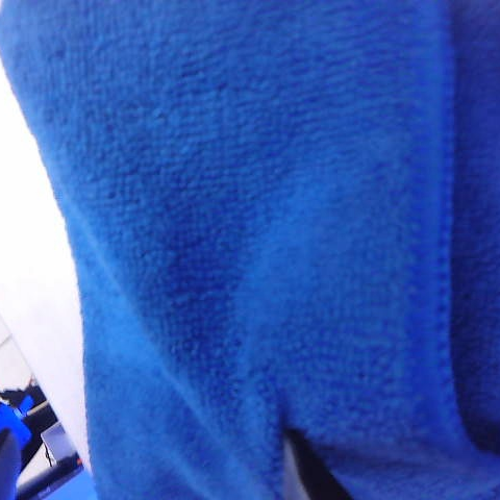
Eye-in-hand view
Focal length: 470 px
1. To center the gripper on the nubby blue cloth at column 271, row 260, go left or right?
right
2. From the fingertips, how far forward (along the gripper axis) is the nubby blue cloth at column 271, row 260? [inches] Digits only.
1.5
